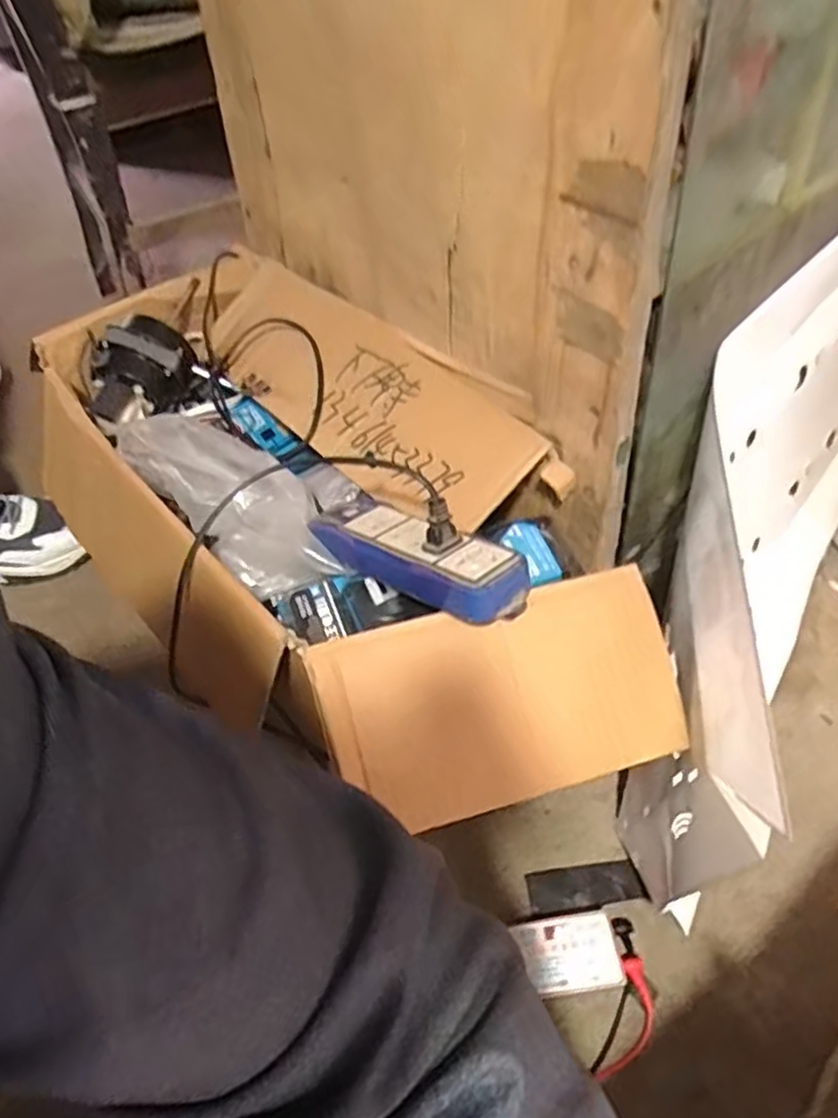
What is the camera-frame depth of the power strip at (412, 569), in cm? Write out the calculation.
Edge pixels: (313, 520), (526, 602)
Real size parallel to the image plane ≈ 17.1 cm
Size in pixels = √((526 - 313)² + (602 - 520)²) = 228 px
Focal length ≈ 700 px
Depth = focal length · real size / size in pixels = 700 · 17.1 / 228 = 52.5 cm
